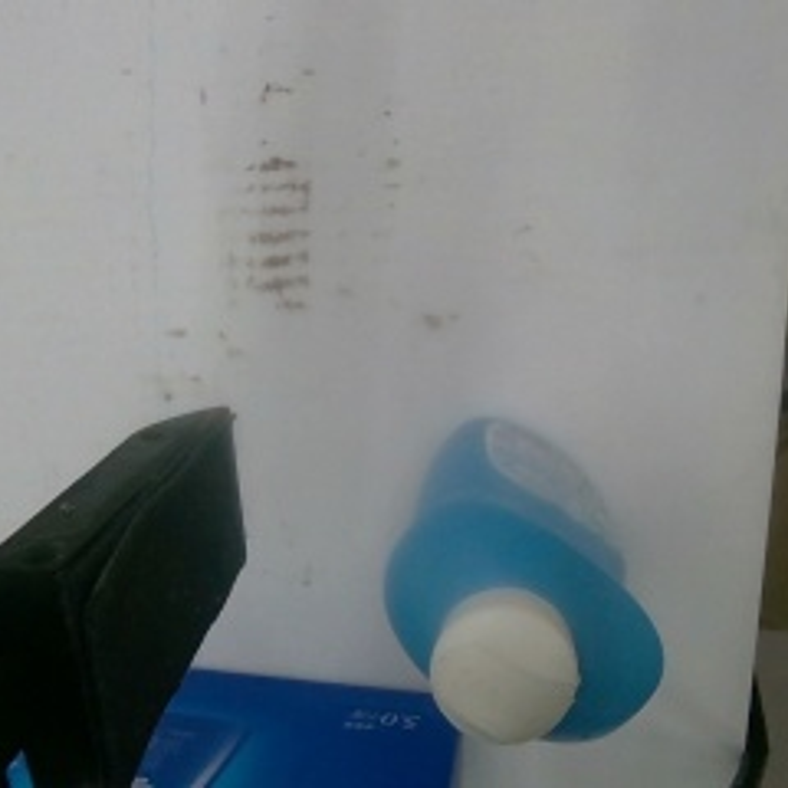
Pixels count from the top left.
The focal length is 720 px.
### How wide do my fingers need to spread to hold the white cap?
(A) 54 millimeters
(B) 93 millimeters
(C) 32 millimeters
C

### Could you work out the distance between the blue bottle at (x=523, y=632) and the white cap at (x=503, y=671)? (Unit: mm)
9 millimeters

